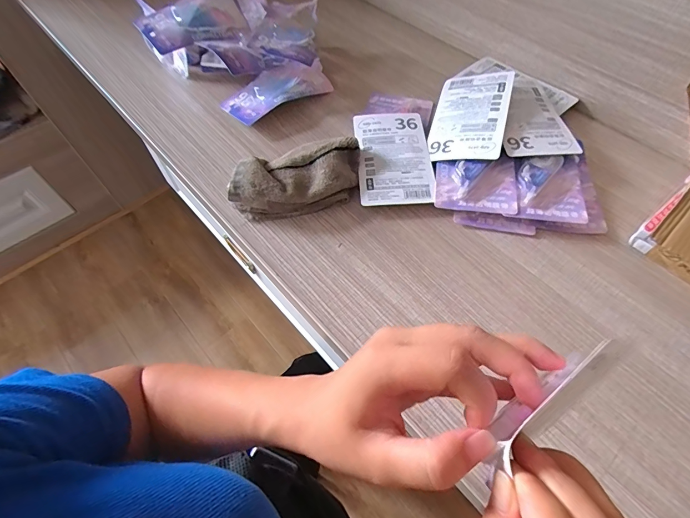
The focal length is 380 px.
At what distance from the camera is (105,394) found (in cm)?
26.9

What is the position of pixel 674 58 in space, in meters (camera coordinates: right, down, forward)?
(0.387, -0.236, 0.445)

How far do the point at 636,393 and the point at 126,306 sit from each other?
1.383 m

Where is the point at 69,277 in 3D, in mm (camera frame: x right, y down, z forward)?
(-955, 62, 1312)

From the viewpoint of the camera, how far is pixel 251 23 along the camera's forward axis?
65.9cm

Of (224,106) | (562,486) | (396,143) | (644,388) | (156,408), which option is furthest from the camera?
(224,106)

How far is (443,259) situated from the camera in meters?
0.430

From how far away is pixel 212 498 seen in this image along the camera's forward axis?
8.81 inches

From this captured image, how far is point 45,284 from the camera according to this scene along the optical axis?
51.09 inches

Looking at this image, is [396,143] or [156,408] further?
[396,143]

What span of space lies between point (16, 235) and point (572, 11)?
1.614m

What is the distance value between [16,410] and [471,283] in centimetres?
38.3

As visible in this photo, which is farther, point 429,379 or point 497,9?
point 497,9

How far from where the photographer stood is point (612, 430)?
335mm

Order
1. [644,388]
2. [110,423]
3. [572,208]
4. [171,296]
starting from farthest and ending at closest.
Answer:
[171,296]
[572,208]
[644,388]
[110,423]

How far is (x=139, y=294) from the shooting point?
1.280 m

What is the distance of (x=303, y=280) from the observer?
0.420m

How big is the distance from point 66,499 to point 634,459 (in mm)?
411

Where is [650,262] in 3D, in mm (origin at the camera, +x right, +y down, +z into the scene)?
(341, 3, 422)

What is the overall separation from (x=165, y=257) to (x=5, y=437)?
1.319m

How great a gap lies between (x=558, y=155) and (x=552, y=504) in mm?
442

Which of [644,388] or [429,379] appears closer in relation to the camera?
[429,379]

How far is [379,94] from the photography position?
1.932 ft
